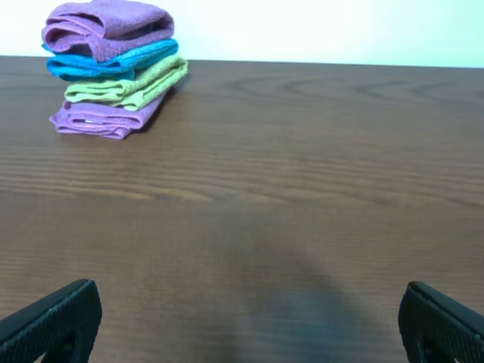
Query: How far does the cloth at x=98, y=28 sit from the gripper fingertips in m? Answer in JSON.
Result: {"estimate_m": 0.375}
